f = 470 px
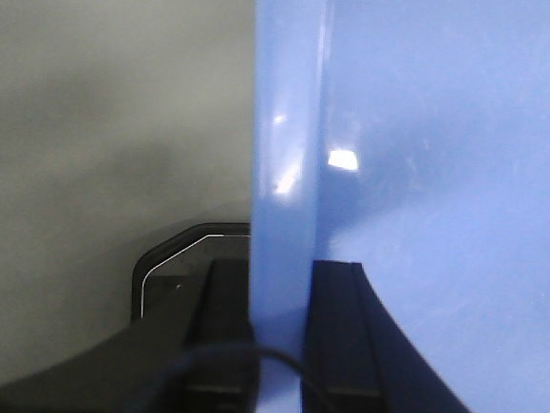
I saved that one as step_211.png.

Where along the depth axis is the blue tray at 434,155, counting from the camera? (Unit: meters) 0.141 m
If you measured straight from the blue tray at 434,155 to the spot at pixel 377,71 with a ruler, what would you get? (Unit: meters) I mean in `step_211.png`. 0.031 m
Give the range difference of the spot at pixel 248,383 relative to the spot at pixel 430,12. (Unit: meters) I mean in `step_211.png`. -0.053 m
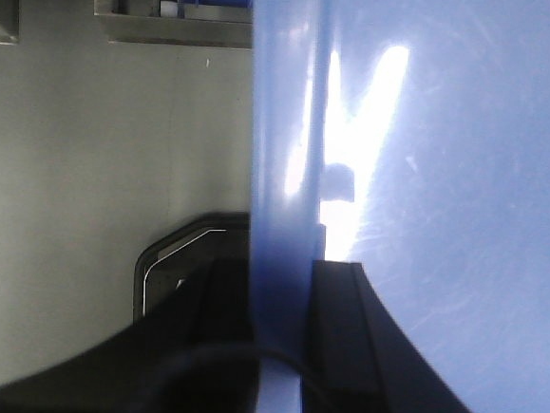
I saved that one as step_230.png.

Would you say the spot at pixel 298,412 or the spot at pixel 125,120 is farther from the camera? the spot at pixel 125,120
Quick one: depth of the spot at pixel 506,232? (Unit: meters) 0.169 m
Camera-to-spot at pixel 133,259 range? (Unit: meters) 1.014 m
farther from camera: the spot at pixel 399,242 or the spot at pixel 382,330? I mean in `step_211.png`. the spot at pixel 399,242
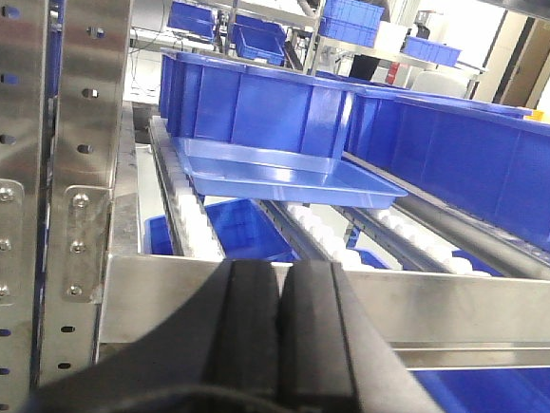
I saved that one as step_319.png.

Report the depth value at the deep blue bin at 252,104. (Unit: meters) 0.858 m
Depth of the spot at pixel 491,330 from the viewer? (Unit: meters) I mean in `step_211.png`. 0.156 m
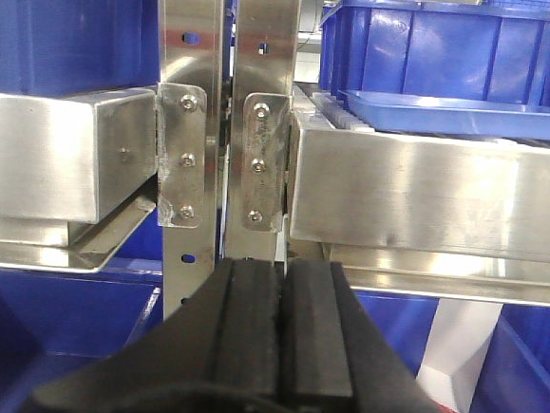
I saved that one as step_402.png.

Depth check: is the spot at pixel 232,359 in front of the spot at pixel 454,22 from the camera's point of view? yes
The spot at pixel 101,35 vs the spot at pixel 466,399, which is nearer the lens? the spot at pixel 101,35
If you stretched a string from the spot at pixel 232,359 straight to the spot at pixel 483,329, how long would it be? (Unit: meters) 0.956 m
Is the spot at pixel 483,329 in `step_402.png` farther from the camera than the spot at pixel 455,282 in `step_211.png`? yes
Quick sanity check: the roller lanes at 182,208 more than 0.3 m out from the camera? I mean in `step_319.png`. yes
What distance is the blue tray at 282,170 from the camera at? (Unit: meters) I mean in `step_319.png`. 0.848 m
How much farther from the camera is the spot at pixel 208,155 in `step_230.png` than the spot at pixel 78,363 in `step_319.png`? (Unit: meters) 0.584 m
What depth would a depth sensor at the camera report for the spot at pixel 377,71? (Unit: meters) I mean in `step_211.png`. 0.133 m
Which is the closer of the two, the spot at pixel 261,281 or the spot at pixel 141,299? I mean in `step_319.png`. the spot at pixel 261,281
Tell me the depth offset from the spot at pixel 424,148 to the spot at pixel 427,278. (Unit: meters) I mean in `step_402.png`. 0.046 m
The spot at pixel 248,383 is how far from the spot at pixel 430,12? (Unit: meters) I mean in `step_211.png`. 0.108 m
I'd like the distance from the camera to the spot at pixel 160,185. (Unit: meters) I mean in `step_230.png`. 0.968 m
